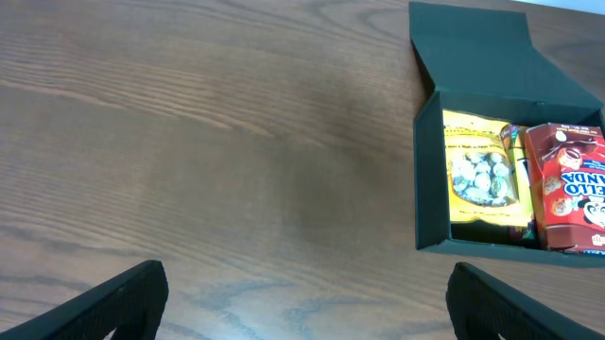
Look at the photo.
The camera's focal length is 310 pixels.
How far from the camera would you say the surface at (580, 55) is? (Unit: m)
It's roughly 0.496 m from the lens.
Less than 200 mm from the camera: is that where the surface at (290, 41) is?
nope
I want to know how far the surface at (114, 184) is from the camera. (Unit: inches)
I'd say 15.5 in.
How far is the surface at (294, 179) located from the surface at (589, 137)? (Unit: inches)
I get 13.4 in.
